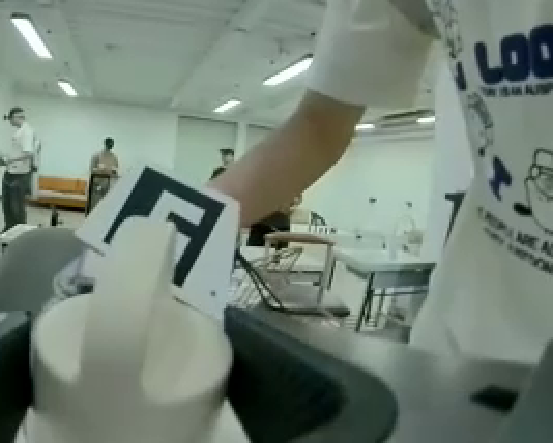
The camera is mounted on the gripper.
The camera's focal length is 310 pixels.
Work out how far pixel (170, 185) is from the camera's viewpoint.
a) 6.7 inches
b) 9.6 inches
a
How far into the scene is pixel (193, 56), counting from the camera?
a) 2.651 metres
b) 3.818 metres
b
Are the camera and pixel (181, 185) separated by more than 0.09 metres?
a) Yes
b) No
a
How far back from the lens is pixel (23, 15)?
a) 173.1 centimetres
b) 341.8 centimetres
a
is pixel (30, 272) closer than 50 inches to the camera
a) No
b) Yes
b
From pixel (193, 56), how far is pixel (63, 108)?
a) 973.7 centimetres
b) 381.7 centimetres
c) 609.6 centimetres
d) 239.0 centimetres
d
